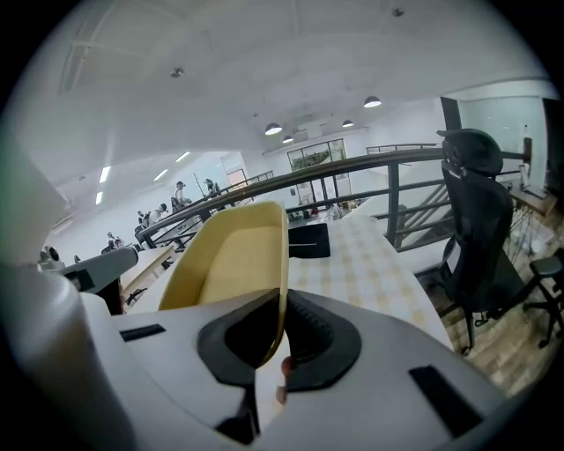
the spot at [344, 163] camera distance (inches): 26.8
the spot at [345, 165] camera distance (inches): 26.8
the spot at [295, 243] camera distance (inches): 22.2
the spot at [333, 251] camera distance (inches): 18.0
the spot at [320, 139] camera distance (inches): 221.4
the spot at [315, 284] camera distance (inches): 14.0
